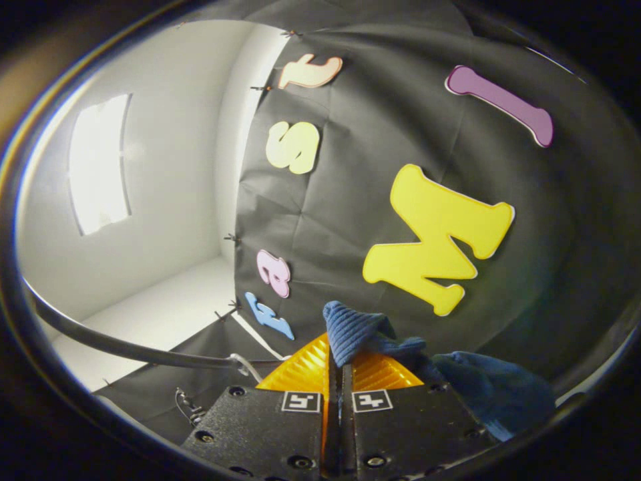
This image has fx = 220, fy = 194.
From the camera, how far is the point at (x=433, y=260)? Approx. 442 mm
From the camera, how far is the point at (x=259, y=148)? Approx. 810 mm
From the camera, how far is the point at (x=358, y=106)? Approx. 486 mm
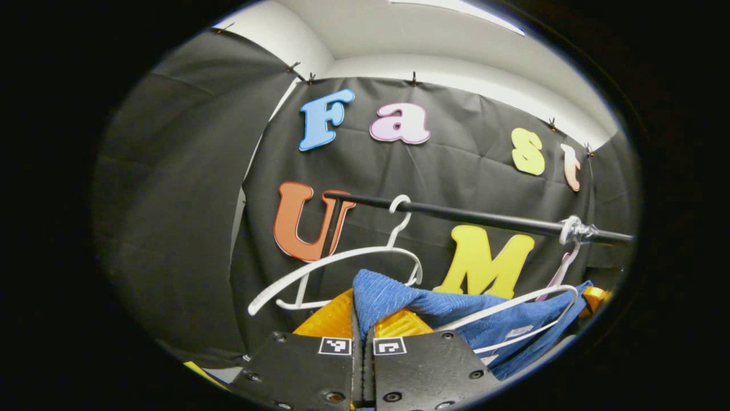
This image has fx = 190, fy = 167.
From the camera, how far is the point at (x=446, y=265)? Approx. 483 mm
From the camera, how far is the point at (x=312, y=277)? Approx. 550 mm
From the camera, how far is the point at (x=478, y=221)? Approx. 170 mm
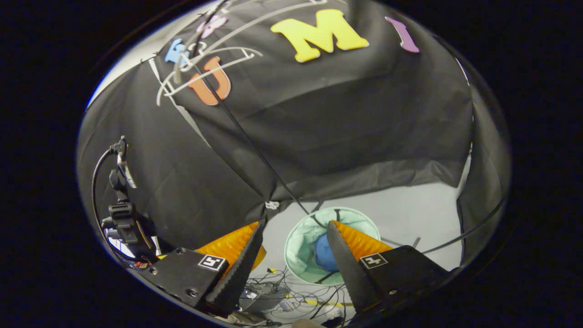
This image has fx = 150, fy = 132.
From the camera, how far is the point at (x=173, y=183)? Approx. 787 mm
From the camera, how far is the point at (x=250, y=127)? Approx. 735 mm
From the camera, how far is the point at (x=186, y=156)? Approx. 784 mm
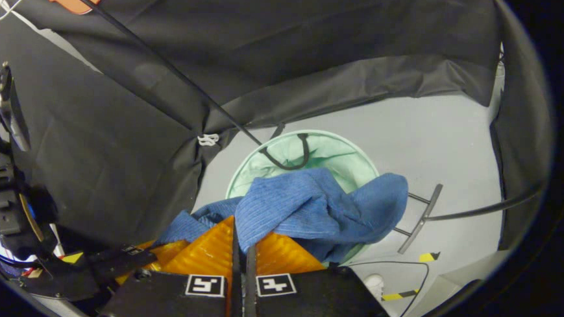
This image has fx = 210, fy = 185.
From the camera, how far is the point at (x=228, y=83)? Approx. 787 mm
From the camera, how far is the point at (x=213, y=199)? Approx. 1035 mm
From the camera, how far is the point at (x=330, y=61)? Approx. 698 mm
